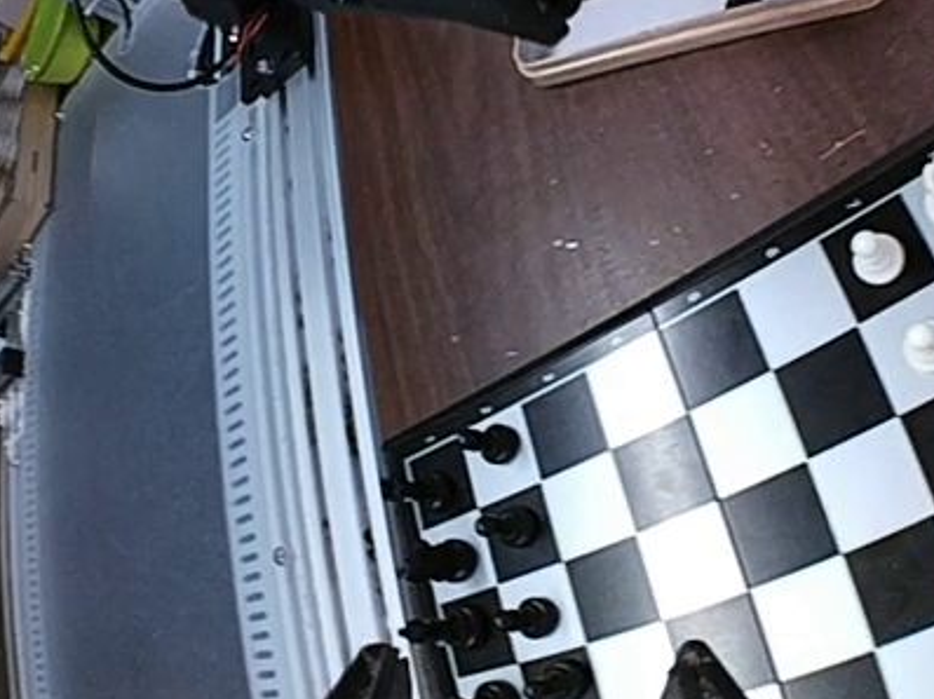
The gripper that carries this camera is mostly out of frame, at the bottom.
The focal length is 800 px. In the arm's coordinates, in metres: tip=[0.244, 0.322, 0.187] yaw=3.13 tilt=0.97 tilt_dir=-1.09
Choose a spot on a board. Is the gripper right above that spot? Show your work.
Board: at (747, 482)
Going straight down, the gripper lands at: (831, 599)
Error right in the image ≈ -0.025 m
Error up in the image ≈ 0.040 m
Image right, in the arm's axes = (cos(yaw), sin(yaw)) = (cos(3.13), sin(3.13)) = (-1.000, 0.012)
Image up, in the arm's axes = (-sin(yaw), cos(yaw)) = (-0.012, -1.000)
Move = error right × image right + error up × image up = -0.025 × (-1.000, 0.012) + 0.040 × (-0.012, -1.000) = (0.025, -0.040) m
New position = tip + move = (0.244, 0.322) + (0.025, -0.040) = (0.269, 0.282) m
Length of the move = √(0.025² + (-0.040)²) = 0.047 m
Lined up (within 0.02 m)? 0.047 ≥ 0.02, so no
